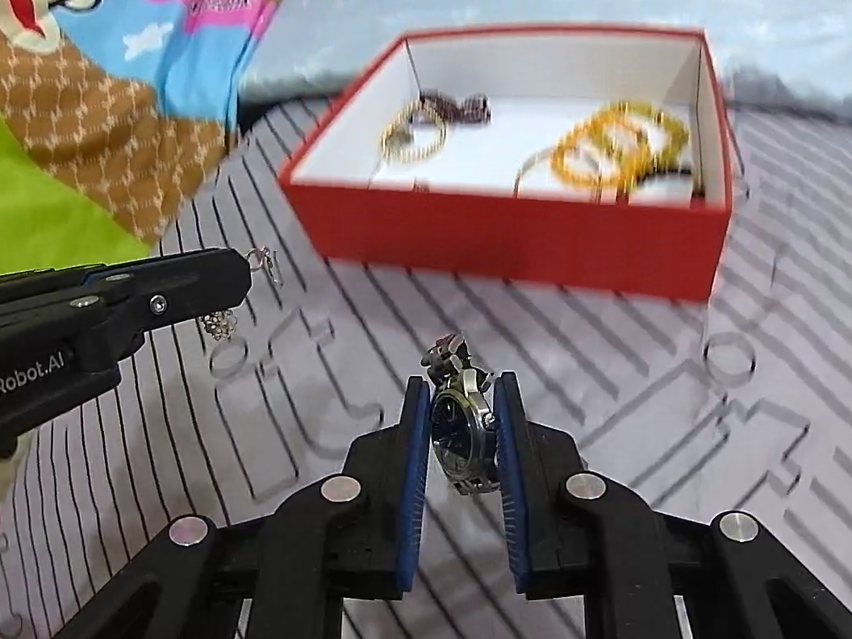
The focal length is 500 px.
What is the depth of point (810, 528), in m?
0.15
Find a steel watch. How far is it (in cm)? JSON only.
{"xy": [461, 420], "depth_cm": 11.7}
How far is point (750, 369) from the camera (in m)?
0.20
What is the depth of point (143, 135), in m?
0.43
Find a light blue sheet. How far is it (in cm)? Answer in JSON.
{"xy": [824, 16], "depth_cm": 34.2}
